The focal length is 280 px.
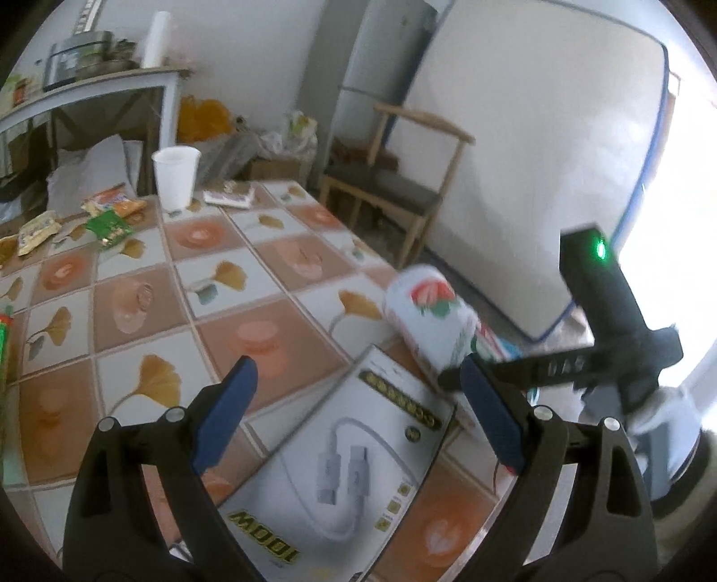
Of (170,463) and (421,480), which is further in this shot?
(421,480)

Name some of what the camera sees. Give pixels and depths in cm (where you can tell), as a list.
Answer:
- wooden chair (390, 188): 91.7 cm
- white charger-cable box (350, 470)
- white paper cup (175, 177): 30.4 cm
- white shelf (90, 90)
- tiled tablecloth (224, 278): 25.7 cm

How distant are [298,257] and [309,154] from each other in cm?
154.1

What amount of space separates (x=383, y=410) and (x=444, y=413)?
0.172 feet

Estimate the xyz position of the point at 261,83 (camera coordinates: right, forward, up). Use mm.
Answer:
(-723, 1514, 1468)

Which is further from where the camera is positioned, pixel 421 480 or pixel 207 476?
pixel 421 480

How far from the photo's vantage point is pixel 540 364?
0.120 metres

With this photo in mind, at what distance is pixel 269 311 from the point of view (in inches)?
9.46

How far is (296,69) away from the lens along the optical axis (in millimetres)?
1587

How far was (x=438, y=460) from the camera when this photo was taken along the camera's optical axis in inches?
6.38

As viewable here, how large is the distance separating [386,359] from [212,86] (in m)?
2.052

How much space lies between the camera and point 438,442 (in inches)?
6.88

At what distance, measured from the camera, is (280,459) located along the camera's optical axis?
0.141 metres

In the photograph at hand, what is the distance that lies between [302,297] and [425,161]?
58.42 inches

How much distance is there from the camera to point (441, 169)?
1.408 metres

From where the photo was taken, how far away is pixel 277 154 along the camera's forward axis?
1326 mm

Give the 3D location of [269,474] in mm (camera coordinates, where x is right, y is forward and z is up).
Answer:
(-55, 130, -114)

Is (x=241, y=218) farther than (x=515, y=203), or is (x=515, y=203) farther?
(x=515, y=203)
